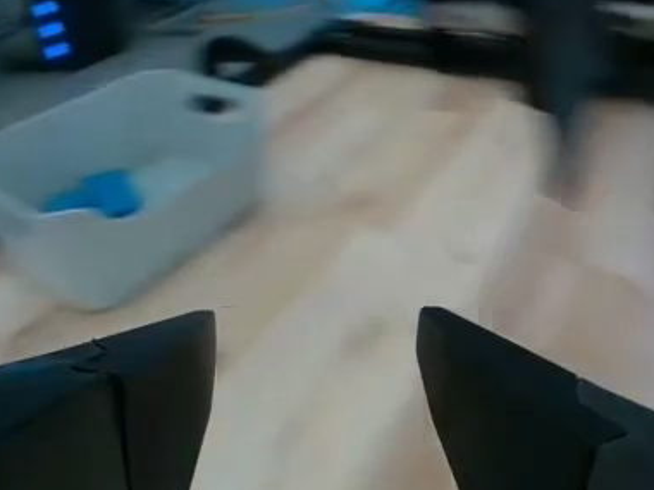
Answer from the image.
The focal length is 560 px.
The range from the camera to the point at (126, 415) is 62 millimetres.
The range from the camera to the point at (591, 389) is 75 millimetres.
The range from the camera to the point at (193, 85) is 442 millimetres.
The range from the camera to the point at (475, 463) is 86 millimetres.
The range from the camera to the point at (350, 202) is 444 millimetres.
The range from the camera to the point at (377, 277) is 373 millimetres.
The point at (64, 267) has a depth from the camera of 307 millimetres.
